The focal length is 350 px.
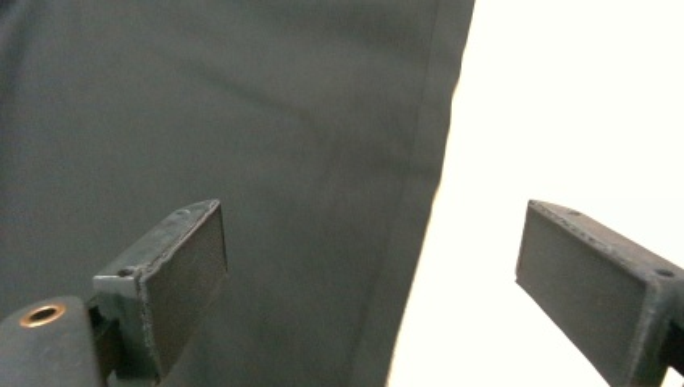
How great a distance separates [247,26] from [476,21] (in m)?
0.128

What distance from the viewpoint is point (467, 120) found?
6.76 inches

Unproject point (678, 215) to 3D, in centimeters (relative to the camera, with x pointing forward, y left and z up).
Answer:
(14.4, -13.9, -0.9)

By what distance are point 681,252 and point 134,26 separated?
29.0 cm

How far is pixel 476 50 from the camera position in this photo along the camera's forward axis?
0.613 feet

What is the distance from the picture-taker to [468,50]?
188 mm

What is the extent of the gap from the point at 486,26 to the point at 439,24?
26mm

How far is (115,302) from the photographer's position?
6.2 centimetres

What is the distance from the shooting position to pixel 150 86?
191 millimetres

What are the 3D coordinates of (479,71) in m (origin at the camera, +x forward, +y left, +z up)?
(0.181, -0.072, 0.063)

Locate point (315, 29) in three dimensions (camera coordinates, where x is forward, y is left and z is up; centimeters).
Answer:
(19.7, 1.5, 9.2)

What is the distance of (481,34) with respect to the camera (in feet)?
0.626

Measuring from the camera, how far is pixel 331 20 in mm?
199

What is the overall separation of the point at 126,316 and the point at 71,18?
23.2 centimetres

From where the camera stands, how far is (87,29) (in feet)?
0.676

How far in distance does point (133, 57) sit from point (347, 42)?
0.399 feet

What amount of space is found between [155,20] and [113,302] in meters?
0.198

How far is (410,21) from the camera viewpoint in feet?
0.643
